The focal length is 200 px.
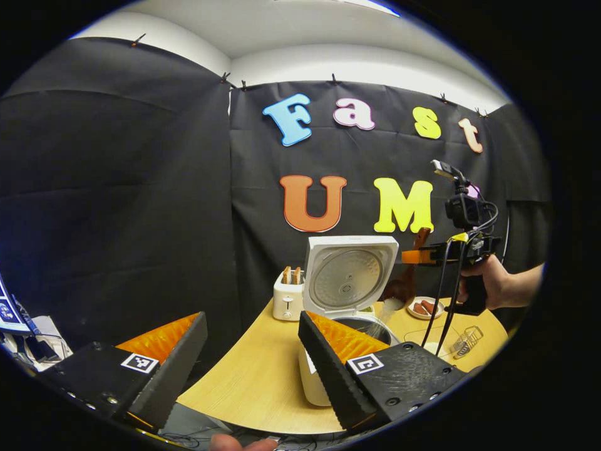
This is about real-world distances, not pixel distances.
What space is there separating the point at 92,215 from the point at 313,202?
2.868 feet

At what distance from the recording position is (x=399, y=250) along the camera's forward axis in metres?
0.89

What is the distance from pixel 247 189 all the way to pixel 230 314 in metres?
0.74

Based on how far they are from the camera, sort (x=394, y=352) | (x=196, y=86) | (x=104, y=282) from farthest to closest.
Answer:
(x=196, y=86) > (x=104, y=282) > (x=394, y=352)

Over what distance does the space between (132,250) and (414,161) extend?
49.64 inches

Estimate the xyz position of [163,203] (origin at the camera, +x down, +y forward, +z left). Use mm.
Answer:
(-88, 567, 466)

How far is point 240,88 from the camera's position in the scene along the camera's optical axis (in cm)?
86.5

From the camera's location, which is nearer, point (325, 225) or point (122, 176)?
point (122, 176)

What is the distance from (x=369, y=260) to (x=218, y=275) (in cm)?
68.7

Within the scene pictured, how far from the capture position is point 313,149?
0.90 metres

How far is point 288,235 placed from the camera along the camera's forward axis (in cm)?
93.8

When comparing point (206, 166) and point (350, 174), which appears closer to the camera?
point (206, 166)

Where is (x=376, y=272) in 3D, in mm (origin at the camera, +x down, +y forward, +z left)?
(126, 454, -190)

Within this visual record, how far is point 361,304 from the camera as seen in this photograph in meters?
0.49

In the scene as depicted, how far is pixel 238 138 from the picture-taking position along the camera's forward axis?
2.927 feet

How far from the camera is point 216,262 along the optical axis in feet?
2.69

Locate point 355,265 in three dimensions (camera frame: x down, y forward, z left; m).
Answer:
(0.100, 0.435, -0.128)

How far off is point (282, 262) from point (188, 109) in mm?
904

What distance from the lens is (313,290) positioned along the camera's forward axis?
17.71 inches

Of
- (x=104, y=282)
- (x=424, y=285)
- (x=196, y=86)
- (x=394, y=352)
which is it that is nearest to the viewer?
(x=394, y=352)

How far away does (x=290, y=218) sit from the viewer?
934 millimetres

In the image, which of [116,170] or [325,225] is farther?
[325,225]

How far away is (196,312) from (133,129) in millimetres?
849
